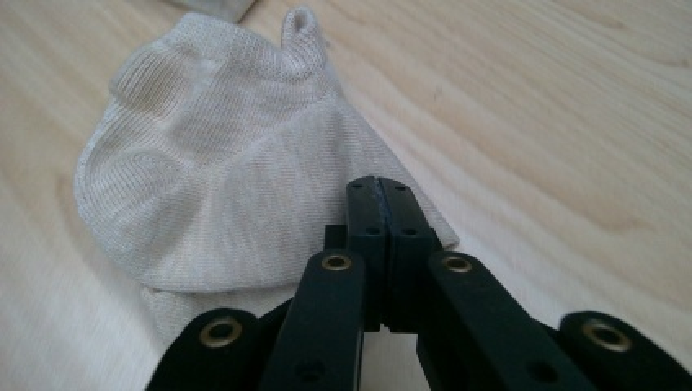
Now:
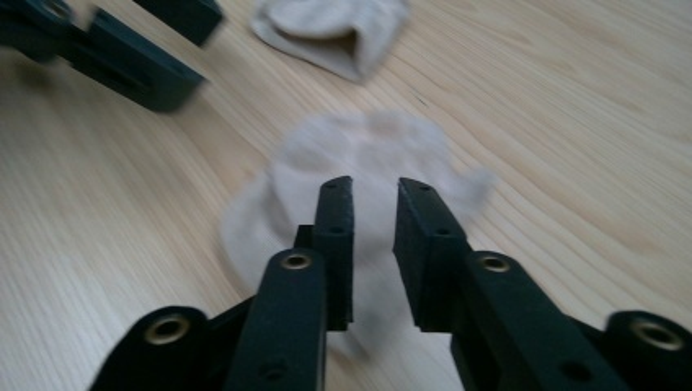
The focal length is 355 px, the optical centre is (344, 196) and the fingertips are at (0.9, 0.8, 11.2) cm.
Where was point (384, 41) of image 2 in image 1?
out of view
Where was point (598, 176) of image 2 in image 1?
[567, 130]
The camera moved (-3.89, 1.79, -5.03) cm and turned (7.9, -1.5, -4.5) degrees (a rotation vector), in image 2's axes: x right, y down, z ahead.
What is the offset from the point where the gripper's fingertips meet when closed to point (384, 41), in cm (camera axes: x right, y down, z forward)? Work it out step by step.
Match in image 1: out of view, so can't triangulate
Depth ≈ 21.5 cm
Right of the camera = (x − centre x) × depth ÷ focal length = (384 − 344) × 21.5 ÷ 355 = 2.4 cm
Down from the camera = (y − centre y) × depth ÷ focal length = (41 − 196) × 21.5 ÷ 355 = -9.4 cm
From the fingertips = (right, down, depth) − fingertips = (2.4, -9.4, 21.5) − (0.9, 0.8, 11.2) = (1.5, -10.2, 10.3) cm
Would closing now pinch that exact spot? no
